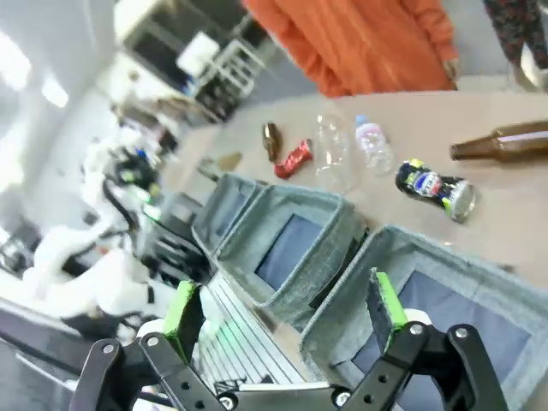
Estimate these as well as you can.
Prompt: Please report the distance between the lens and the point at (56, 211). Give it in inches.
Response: roughly 159.5 in

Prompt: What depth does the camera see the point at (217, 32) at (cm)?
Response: roughly 442.3 cm

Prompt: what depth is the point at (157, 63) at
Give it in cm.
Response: roughly 438.7 cm

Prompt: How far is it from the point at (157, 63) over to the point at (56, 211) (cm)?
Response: roughly 282.3 cm

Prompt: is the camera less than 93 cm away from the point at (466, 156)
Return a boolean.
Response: true

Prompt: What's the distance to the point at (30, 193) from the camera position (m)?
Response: roughly 3.802 m

